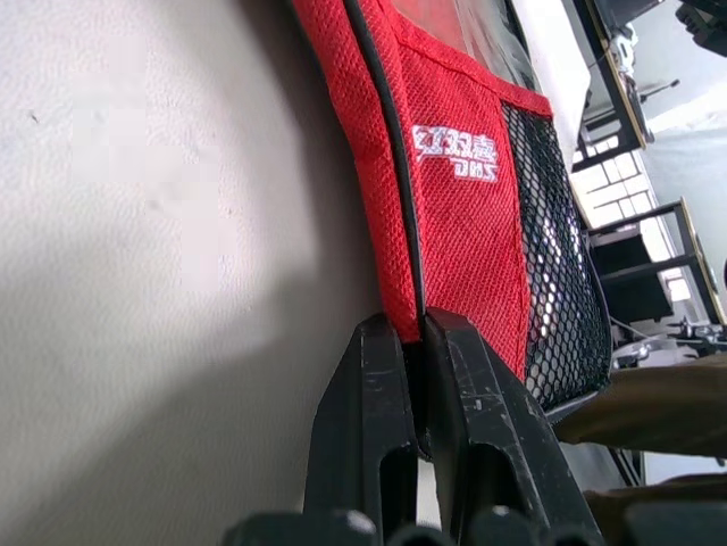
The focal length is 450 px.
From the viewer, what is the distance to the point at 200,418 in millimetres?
78

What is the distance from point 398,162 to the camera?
0.090 metres

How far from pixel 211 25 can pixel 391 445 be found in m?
0.095

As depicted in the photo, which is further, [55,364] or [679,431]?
[679,431]

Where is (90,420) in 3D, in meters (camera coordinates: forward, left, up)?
(0.067, 0.041, -0.022)

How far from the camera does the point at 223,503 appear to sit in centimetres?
7.7

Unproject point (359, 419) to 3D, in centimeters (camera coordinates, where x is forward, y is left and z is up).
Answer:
(6.5, 0.1, -2.1)

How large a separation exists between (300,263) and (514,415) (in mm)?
57

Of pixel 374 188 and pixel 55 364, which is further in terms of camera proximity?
pixel 374 188

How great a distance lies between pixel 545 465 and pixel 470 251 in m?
0.069

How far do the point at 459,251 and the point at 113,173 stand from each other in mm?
80

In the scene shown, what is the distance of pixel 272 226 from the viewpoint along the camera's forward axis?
0.099 meters

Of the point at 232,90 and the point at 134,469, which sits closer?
the point at 134,469

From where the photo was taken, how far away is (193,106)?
0.092 m

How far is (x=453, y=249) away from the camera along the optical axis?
11.6cm

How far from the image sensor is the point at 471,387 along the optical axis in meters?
0.069

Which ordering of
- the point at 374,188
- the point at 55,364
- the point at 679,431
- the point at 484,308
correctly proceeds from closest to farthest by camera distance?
the point at 55,364 < the point at 374,188 < the point at 484,308 < the point at 679,431

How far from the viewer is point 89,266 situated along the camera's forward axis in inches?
2.81

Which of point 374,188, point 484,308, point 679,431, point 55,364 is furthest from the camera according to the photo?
point 679,431

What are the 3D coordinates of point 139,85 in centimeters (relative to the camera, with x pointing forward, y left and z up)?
(8.5, 4.2, 3.6)

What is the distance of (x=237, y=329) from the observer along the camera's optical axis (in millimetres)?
87

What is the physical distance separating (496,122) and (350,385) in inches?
4.45
